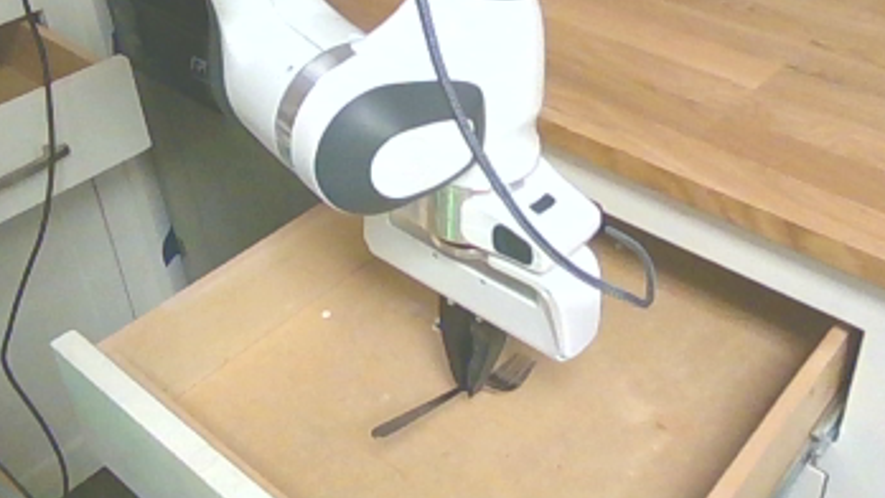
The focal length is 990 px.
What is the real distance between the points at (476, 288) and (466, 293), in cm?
1.3
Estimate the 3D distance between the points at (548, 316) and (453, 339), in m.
0.121
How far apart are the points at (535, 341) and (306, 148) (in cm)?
22.4
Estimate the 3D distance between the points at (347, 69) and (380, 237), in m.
0.226
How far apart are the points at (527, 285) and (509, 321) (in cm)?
3.8
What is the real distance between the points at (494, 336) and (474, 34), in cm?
26.1
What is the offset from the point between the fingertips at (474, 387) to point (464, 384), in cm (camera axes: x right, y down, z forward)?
-0.8, -0.5, -1.0
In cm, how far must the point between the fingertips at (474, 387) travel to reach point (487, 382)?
1.4
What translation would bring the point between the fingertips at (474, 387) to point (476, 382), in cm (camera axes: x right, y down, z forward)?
0.3, -1.1, -2.5
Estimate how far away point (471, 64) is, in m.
0.585
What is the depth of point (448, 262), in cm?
70.8
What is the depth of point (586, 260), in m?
0.657
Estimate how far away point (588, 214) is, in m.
0.656
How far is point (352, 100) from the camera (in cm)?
54.4
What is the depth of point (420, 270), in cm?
73.3
